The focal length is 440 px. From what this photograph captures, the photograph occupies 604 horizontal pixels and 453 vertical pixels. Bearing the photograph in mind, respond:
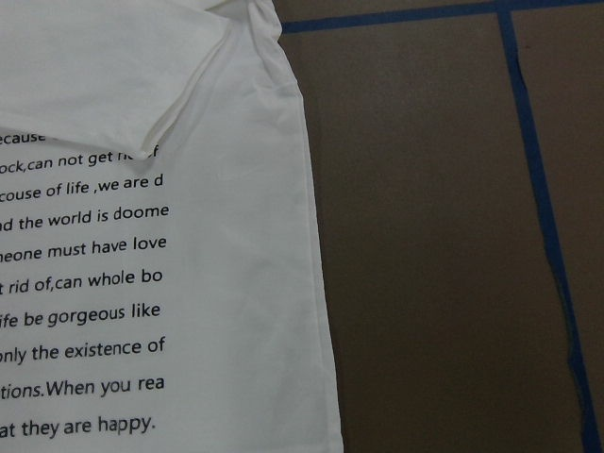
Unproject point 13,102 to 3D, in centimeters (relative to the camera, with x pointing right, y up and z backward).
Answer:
(-22.0, 9.3, -33.1)

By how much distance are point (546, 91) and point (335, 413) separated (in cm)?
26.0

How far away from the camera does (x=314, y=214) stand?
11.55 inches

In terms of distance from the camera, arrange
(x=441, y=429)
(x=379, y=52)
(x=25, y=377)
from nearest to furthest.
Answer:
1. (x=441, y=429)
2. (x=25, y=377)
3. (x=379, y=52)

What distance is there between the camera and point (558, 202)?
11.15 inches

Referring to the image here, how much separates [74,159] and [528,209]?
0.317 m

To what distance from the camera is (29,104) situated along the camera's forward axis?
0.329 m

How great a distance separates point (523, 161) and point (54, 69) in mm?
352

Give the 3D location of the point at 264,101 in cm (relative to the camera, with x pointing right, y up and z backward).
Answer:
(-2.8, 9.0, -31.8)

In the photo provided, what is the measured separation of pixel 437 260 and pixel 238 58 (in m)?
0.206

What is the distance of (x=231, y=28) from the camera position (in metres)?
0.336

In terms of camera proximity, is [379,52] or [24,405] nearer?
[24,405]

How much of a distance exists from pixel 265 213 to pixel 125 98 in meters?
0.138

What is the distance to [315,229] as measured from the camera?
29.0 cm

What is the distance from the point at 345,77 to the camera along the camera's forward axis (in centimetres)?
32.0

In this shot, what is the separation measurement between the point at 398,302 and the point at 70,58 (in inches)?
12.04

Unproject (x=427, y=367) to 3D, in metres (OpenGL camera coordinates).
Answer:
(0.075, -0.086, -0.263)

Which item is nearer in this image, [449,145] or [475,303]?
[475,303]

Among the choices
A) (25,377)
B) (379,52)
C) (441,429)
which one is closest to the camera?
(441,429)

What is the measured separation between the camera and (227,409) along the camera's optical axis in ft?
0.866

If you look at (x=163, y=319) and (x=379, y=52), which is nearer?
(x=163, y=319)

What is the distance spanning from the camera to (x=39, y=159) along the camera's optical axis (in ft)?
1.050

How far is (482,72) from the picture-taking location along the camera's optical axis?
31.3 centimetres
